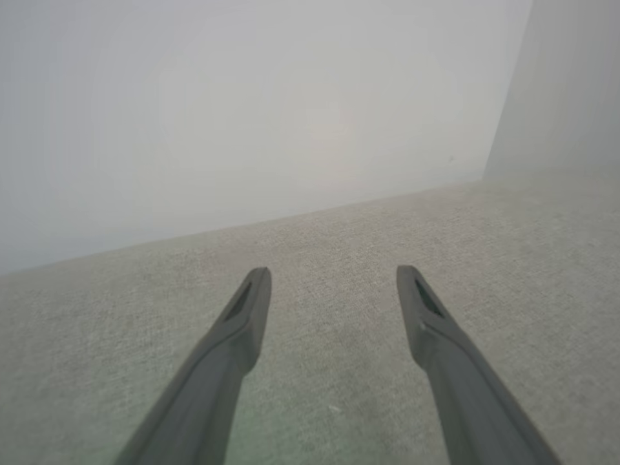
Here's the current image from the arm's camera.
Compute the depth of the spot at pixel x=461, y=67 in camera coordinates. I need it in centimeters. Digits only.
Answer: 49.5
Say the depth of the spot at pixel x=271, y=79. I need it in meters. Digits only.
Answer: 0.404
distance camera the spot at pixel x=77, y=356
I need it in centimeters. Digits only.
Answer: 15.2
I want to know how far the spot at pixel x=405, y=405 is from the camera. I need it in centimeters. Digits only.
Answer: 12.0
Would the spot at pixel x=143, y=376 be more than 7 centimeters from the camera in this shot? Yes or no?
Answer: yes
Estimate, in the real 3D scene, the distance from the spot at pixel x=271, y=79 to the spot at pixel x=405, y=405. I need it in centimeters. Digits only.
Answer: 39.3
